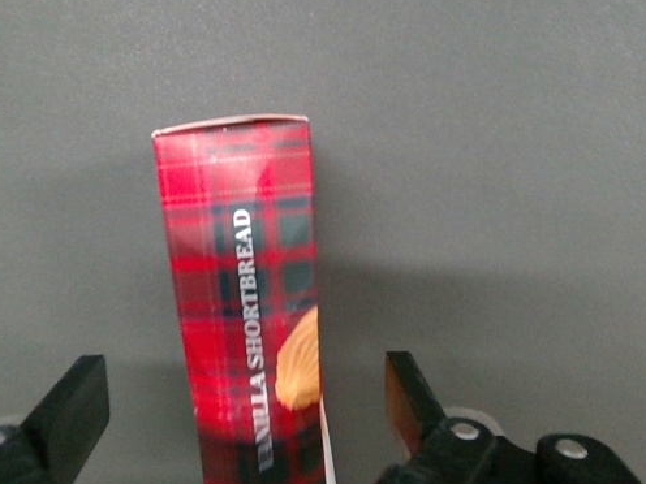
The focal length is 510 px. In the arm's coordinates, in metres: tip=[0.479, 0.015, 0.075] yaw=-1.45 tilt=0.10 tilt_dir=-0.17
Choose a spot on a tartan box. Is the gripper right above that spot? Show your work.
Tartan box: pixel (245, 267)
Going straight down, the gripper lands at: (242, 358)
Error right in the image ≈ 0.003 m
Error up in the image ≈ 0.037 m
Image right, in the arm's axes = (cos(yaw), sin(yaw)) = (cos(-1.45), sin(-1.45)) = (0.121, -0.993)
Image up, in the arm's axes = (-sin(yaw), cos(yaw)) = (0.993, 0.121)
Move = error right × image right + error up × image up = 0.003 × (0.121, -0.993) + 0.037 × (0.993, 0.121) = (0.037, 0.001) m
New position = tip + move = (0.479, 0.015) + (0.037, 0.001) = (0.516, 0.016) m
Distance to move = √(0.037² + 0.001²) = 0.037 m
Lined up (within 0.02 m)? 0.037 ≥ 0.02, so no
